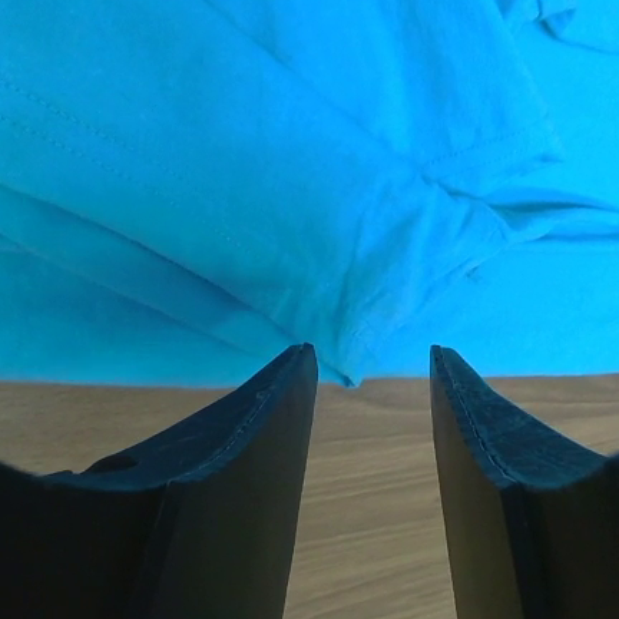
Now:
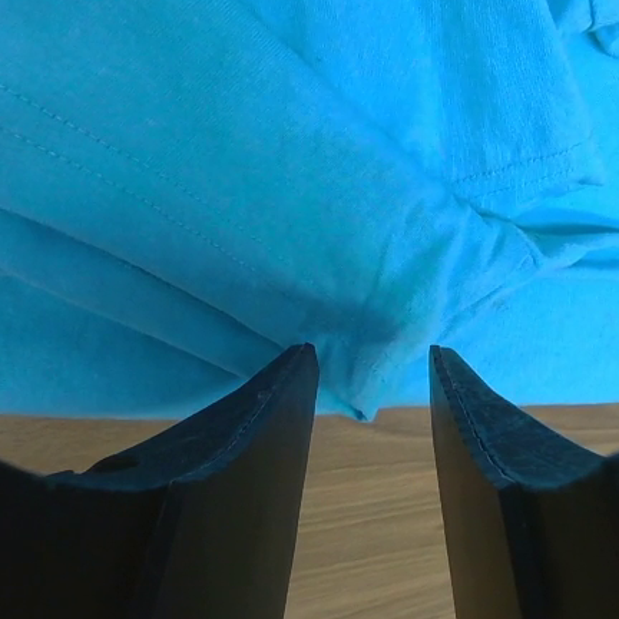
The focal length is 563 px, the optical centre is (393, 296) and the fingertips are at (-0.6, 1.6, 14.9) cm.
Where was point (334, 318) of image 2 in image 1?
[318, 290]
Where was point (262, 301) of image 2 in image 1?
[250, 274]
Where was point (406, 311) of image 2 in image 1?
[383, 282]
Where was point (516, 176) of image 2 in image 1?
[480, 156]
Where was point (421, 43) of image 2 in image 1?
[383, 39]
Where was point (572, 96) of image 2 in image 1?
[524, 80]
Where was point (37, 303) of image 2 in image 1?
[50, 276]
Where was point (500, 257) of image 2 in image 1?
[469, 230]
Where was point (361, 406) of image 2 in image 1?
[348, 371]
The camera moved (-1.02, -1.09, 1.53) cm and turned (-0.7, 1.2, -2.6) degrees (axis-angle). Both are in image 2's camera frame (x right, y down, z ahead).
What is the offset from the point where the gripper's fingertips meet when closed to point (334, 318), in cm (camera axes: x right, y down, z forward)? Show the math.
Same point in image 1: (318, 290)
Lens distortion: small
With the camera's turn undone = (318, 290) rotated by (0.7, -1.2, 2.6) degrees = (306, 279)
Parallax in y = 279 - 318 = -39 px
Pixels from centre = 279 - 296 = -17 px
Depth = (focal length × move down - pixels from centre × move ahead) / parallax = (563 × (-1.09) - (-17) × 1.53) / (-39) = (-613.67 - (-26.01)) / (-39) = -587.66 / (-39) = 15.1 cm
Right of the camera = (x - centre x) × depth / focal length = (334 - 393) × 15.1 / 563 = -1.6 cm
Down from the camera = (y - centre y) × depth / focal length = (318 - 296) × 15.1 / 563 = 0.6 cm
Offset = (right, down, depth) - fingertips = (-1.6, 0.6, 15.1) - (-0.6, 1.6, 14.9) = (-1.0, -1.0, 0.2) cm
Between the fingers? maybe
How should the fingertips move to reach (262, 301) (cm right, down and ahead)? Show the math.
Same point in image 1: (250, 274)
Lens distortion: small
With the camera's turn undone = (250, 274) rotated by (0.7, -1.2, 2.6) degrees = (239, 260)
Parallax in y = 260 - 301 = -41 px
Pixels from centre = 260 - 296 = -36 px
Depth = (focal length × move down - pixels from centre × move ahead) / parallax = (563 × (-1.09) - (-36) × 1.53) / (-41) = (-613.67 - (-55.08)) / (-41) = -558.59 / (-41) = 13.6 cm
Right of the camera = (x - centre x) × depth / focal length = (262 - 393) × 13.6 / 563 = -3.2 cm
Down from the camera = (y - centre y) × depth / focal length = (301 - 296) × 13.6 / 563 = 0.1 cm
Offset = (right, down, depth) - fingertips = (-3.2, 0.1, 13.6) - (-0.6, 1.6, 14.9) = (-2.6, -1.5, -1.3) cm
Between the fingers? no
